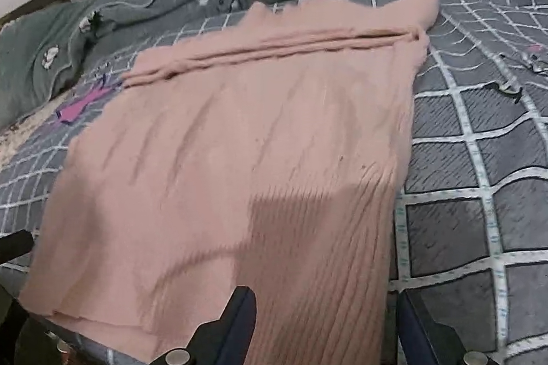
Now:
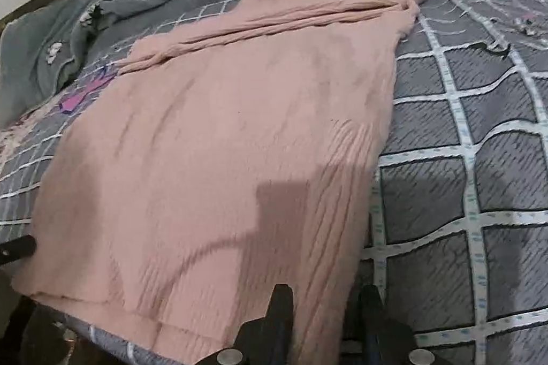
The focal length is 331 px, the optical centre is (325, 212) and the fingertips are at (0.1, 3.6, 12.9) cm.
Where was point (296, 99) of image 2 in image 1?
[310, 128]
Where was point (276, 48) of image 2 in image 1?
[287, 73]
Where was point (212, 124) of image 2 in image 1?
[225, 149]
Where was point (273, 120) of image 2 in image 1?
[288, 148]
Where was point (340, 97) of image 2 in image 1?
[357, 130]
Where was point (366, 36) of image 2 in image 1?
[380, 67]
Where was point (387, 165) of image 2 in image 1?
[413, 204]
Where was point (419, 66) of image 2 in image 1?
[437, 105]
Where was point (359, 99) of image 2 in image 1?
[378, 134]
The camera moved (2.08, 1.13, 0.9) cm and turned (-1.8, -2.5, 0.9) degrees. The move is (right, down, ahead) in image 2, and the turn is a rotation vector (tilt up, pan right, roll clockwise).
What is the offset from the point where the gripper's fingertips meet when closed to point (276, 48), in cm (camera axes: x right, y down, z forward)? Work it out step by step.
Match in image 1: (287, 73)
Lens distortion: too large to triangulate
Depth by eye: about 22.9 cm
Right of the camera: about -3.7 cm
Down from the camera: about -12.5 cm
Offset = (right, down, depth) - fingertips = (-3.7, -12.5, 22.9) - (0.1, 3.6, 12.9) = (-3.8, -16.1, 10.0) cm
If I closed now, would that point be between the fingertips? no
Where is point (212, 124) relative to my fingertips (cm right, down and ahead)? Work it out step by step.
Match in image 1: (225, 149)
Lens distortion: too large to triangulate
Depth by eye: about 17.8 cm
Right of the camera: about -6.5 cm
Down from the camera: about -5.0 cm
Offset = (right, down, depth) - fingertips = (-6.5, -5.0, 17.8) - (0.1, 3.6, 12.9) = (-6.6, -8.6, 4.9) cm
If I closed now, would that point be between the fingertips? no
